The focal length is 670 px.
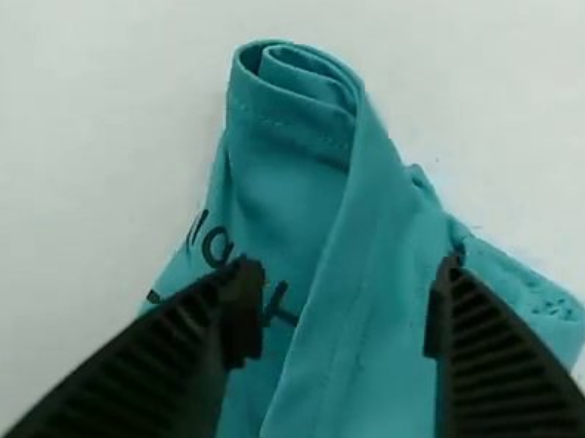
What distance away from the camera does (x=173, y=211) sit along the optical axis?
243mm

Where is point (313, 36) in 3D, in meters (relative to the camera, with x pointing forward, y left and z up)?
(0.232, -0.008, 0.064)

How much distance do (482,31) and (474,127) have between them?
3.2 cm

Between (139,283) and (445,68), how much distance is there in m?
0.132

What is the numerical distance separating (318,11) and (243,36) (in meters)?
0.029

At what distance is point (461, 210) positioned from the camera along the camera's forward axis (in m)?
0.220

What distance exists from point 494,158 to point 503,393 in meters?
0.137

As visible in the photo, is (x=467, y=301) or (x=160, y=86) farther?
(x=160, y=86)

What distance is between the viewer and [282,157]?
0.655ft

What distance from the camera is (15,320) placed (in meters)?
0.256

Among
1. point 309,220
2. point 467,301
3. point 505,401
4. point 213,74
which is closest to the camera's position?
point 505,401

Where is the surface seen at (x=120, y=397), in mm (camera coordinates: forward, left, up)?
(95, 24, -25)

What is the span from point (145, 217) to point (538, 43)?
14.8 centimetres

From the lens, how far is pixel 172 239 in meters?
0.243

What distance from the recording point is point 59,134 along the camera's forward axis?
25.4 cm

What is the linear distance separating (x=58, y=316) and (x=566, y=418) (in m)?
0.206

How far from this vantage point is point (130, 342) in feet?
0.342

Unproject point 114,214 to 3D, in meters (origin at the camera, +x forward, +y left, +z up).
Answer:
(0.248, 0.066, 0.002)

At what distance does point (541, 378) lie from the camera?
3.71 inches

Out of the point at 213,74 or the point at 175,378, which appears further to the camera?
the point at 213,74

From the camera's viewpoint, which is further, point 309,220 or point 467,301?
point 309,220

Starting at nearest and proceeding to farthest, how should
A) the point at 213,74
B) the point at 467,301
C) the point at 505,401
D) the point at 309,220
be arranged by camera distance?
the point at 505,401 < the point at 467,301 < the point at 309,220 < the point at 213,74

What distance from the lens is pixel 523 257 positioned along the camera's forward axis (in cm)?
21.5
